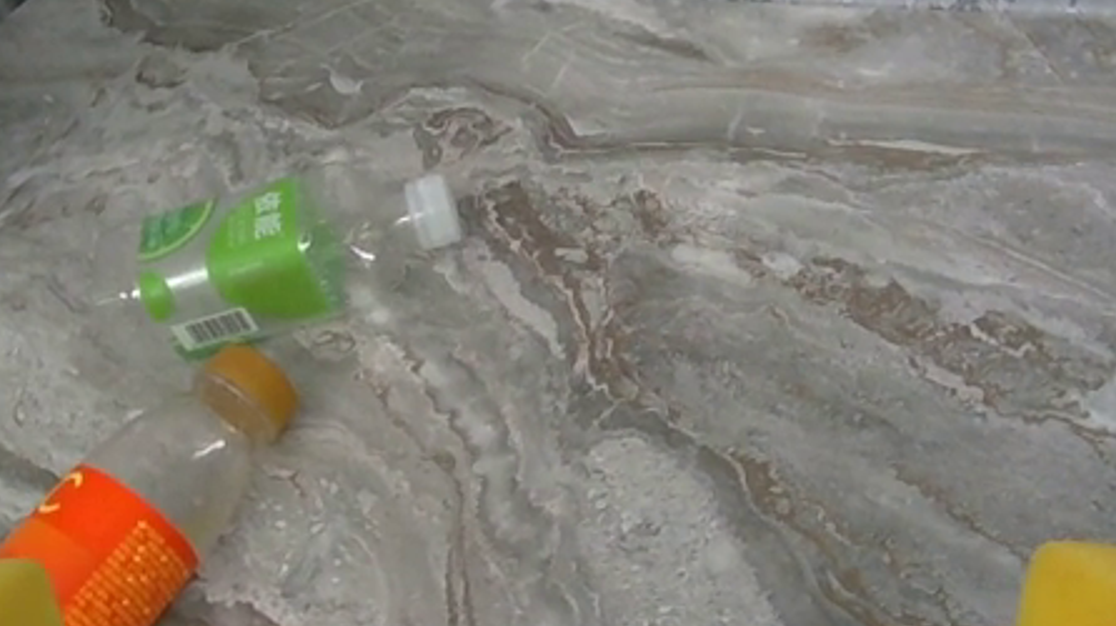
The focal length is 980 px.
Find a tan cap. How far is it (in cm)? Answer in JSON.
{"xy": [243, 389], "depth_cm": 38.3}
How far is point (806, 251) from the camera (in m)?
0.423
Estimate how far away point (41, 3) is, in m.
0.747
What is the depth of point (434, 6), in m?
0.624
